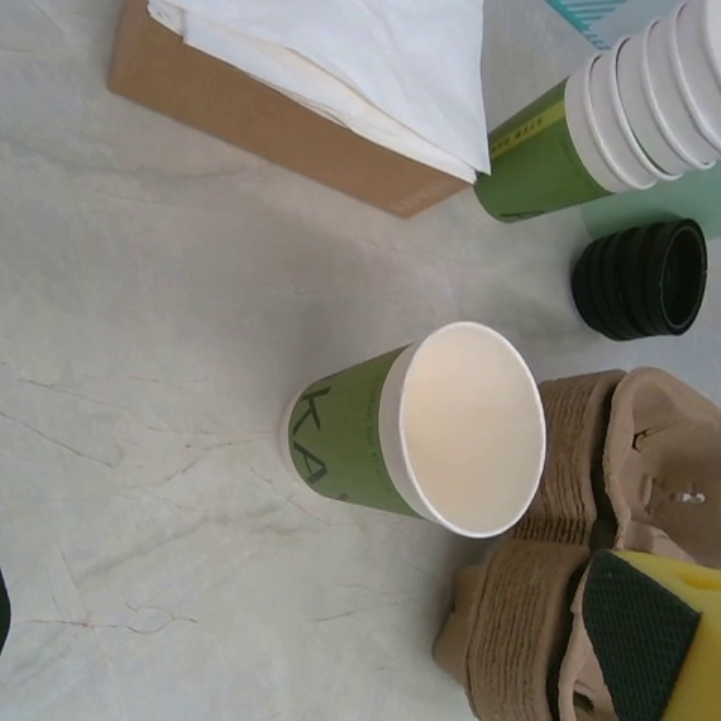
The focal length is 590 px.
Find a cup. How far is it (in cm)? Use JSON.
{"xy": [430, 428], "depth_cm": 30.4}
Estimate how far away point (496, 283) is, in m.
0.44
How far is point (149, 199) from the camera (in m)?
0.30
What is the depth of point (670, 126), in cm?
31.2
